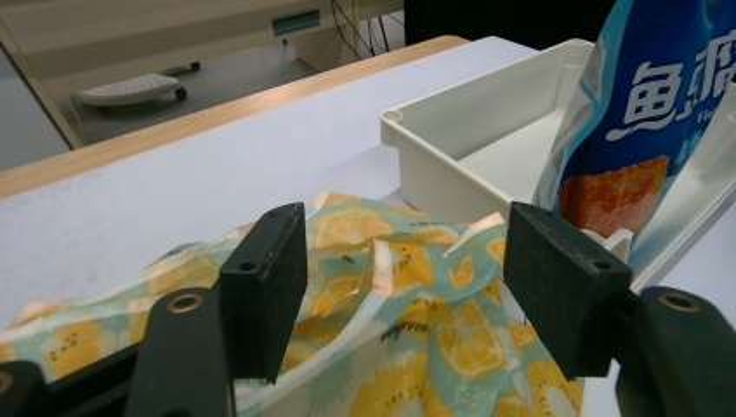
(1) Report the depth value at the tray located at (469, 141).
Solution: Roughly 39 centimetres from the viewpoint.
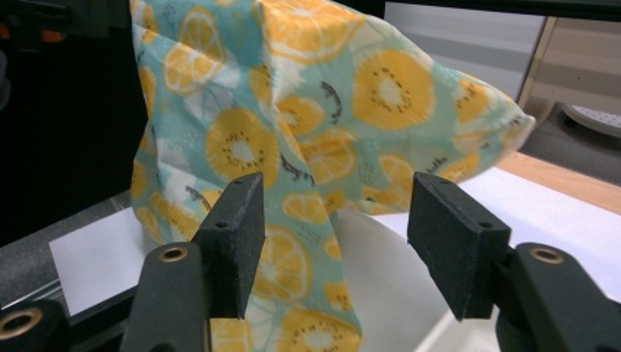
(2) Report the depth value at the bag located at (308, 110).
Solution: Roughly 15 centimetres from the viewpoint.
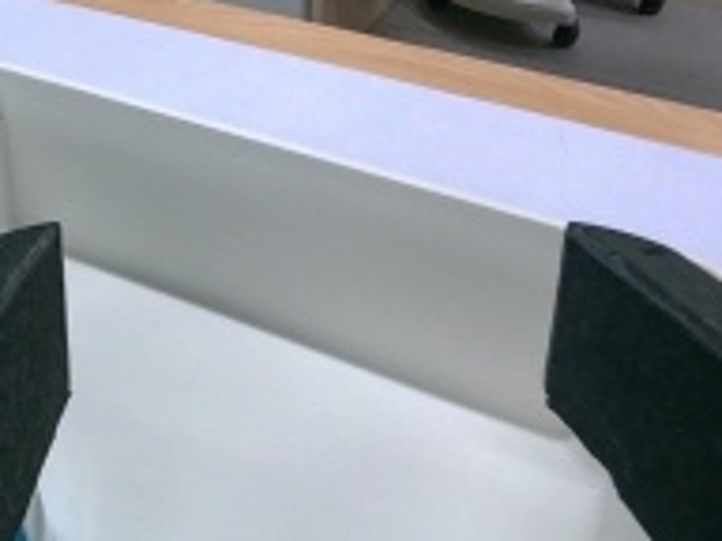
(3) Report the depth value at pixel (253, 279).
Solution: Roughly 32 centimetres from the viewpoint.
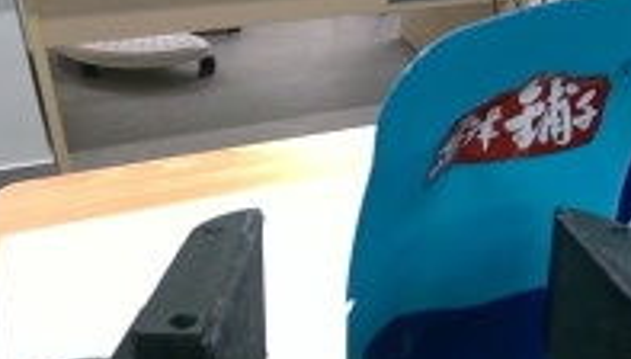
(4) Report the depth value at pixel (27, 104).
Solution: Roughly 145 centimetres from the viewpoint.
